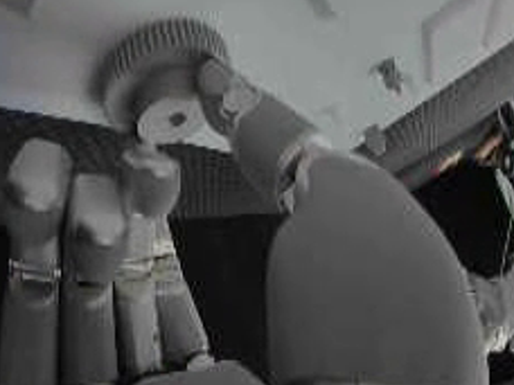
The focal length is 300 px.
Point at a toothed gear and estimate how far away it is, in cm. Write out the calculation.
Pixel: (161, 50)
Endpoints: (103, 98), (217, 34)
Apparent size = √((217 − 103)² + (98 − 34)²) = 131 px
Actual size ≈ 5.1 cm
Depth = focal length × actual size ÷ apparent size = 300 × 5.1 ÷ 131 = 11.7 cm
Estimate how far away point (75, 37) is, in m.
0.101
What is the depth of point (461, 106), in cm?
39.3
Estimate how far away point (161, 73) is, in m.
0.116
